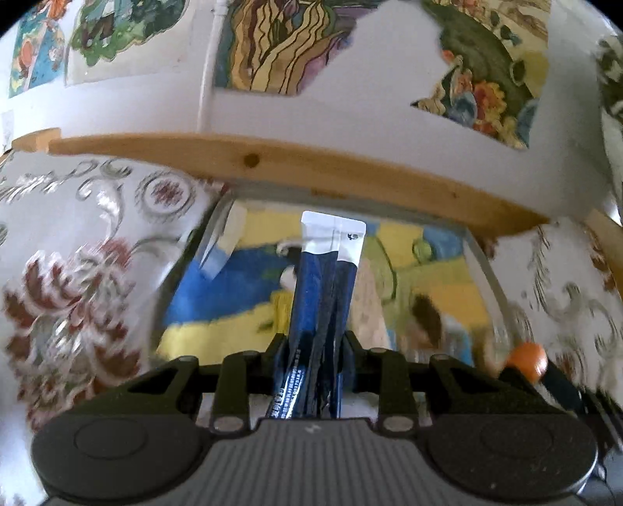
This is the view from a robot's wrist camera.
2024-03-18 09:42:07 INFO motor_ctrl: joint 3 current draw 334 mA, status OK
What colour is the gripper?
Black and dark grey
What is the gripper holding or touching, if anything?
It is holding a slim, shiny packet upright between its jaws.
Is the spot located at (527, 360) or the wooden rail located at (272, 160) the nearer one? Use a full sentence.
Out of the spot located at (527, 360) and the wooden rail located at (272, 160), closest to the camera is the spot located at (527, 360).
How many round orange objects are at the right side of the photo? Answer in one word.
One
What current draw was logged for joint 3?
334 mA
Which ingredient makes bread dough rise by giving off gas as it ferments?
Yeast
